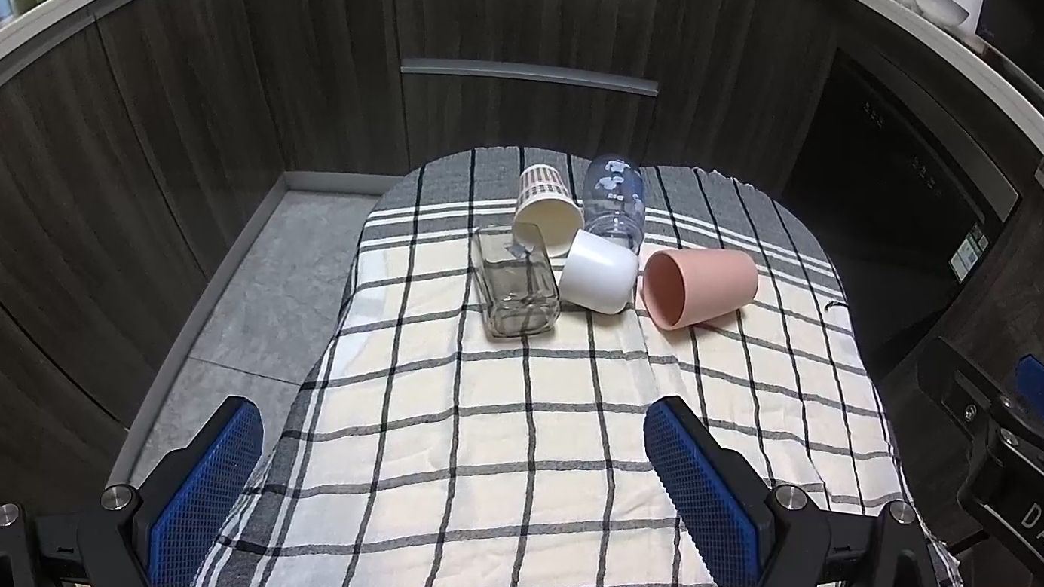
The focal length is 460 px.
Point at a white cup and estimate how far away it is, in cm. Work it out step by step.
Position in the image: (598, 279)
Opposite edges: (588, 308), (612, 242)
Size in the image = √((612 - 588)² + (308 - 242)²) = 70 px
True size ≈ 6.4 cm
Depth = focal length × true size / size in the image = 460 × 6.4 / 70 = 42.1 cm
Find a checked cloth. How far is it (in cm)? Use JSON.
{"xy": [460, 548], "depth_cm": 28.8}
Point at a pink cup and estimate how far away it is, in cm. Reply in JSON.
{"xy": [686, 285], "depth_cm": 36.8}
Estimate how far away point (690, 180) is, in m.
0.578
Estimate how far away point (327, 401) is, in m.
0.371
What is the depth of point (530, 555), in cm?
28.2
